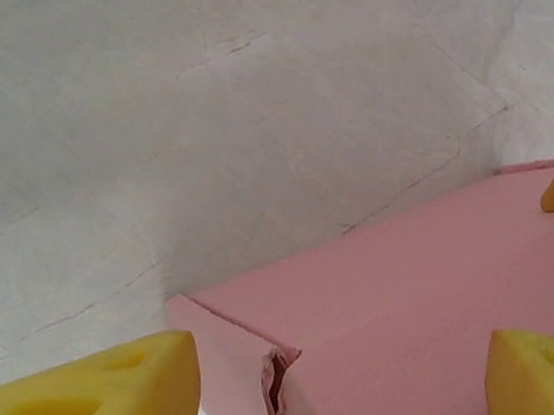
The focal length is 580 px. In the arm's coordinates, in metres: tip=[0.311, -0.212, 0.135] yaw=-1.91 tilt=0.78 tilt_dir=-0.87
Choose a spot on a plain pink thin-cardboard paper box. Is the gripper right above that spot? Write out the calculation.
Plain pink thin-cardboard paper box: at (343, 352)
Where the gripper would land: (289, 345)
Gap right in the image ≈ 0.009 m
Gap up in the image ≈ 0.000 m
Image right, in the arm's axes = (cos(yaw), sin(yaw)) = (cos(-1.91), sin(-1.91)) = (-0.333, -0.943)
Image up, in the arm's axes = (-sin(yaw), cos(yaw)) = (0.943, -0.333)
Move = gap right · image right + gap up · image up = 0.009 · (-0.333, -0.943) + 0.000 · (0.943, -0.333) = (-0.003, -0.008) m
Goal = tip + move = (0.311, -0.212) + (-0.003, -0.008) = (0.308, -0.220) m
Length of the move = √((-0.003)² + (-0.008)²) = 0.009 m
Lined up (within 0.02 m)? 0.009 < 0.02, so yes
